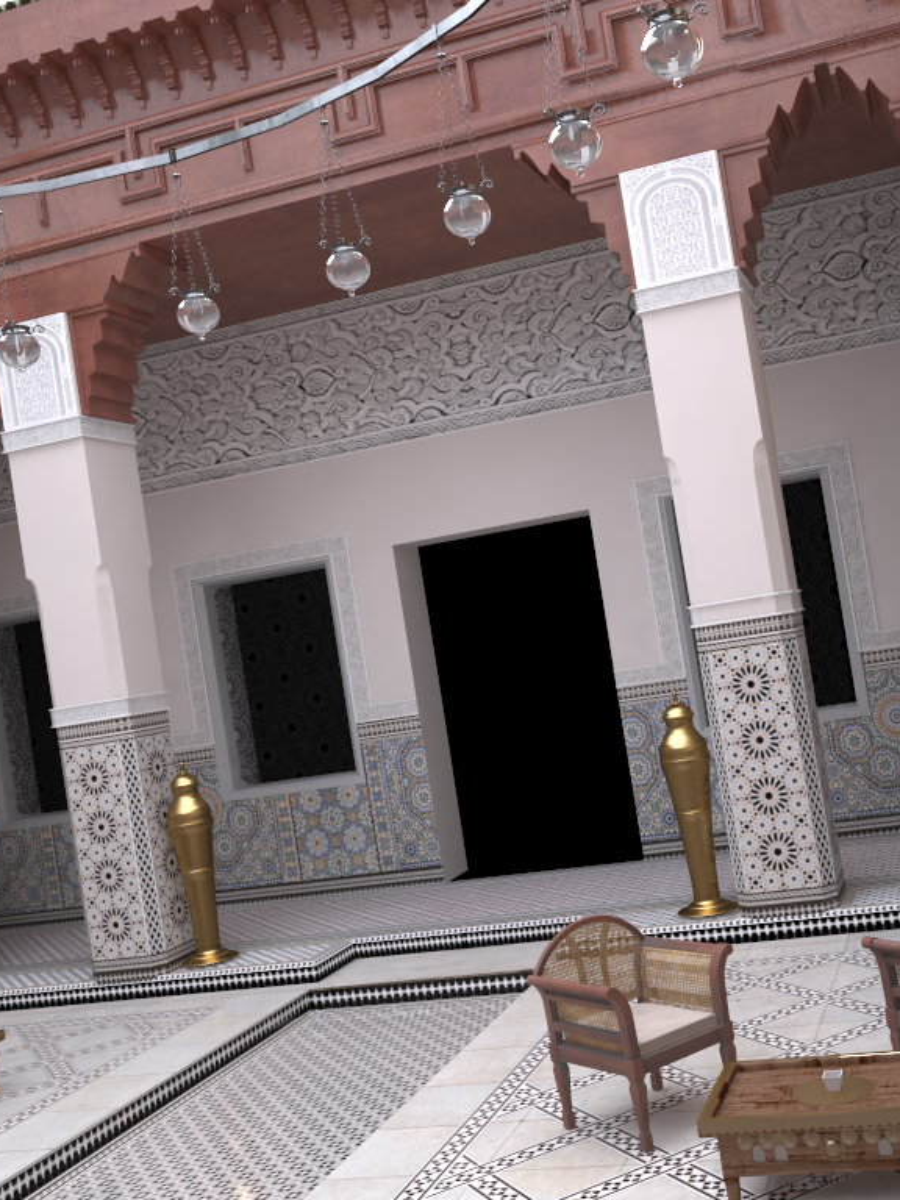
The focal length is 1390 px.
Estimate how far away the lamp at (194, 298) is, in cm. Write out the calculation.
Edge pixels: (171, 152), (219, 316)
Physical span ≈ 32.6 cm
Apparent span = sqrt((219 - 171)^2 + (316 - 152)^2) = 171 px
Distance from the camera = focal length * physical span / apparent span = 1390 * 32.6 / 171 = 265.0 cm
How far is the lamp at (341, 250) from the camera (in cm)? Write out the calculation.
Edge pixels: (324, 110), (350, 297)
Physical span ≈ 34.1 cm
Apparent span = sqrt((350 - 324)^2 + (297 - 110)^2) = 189 px
Distance from the camera = focal length * physical span / apparent span = 1390 * 34.1 / 189 = 250.8 cm
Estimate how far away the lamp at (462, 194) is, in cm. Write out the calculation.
Edge pixels: (441, 40), (444, 221)
Physical span ≈ 30.3 cm
Apparent span = sqrt((444 - 441)^2 + (221 - 40)^2) = 181 px
Distance from the camera = focal length * physical span / apparent span = 1390 * 30.3 / 181 = 232.7 cm
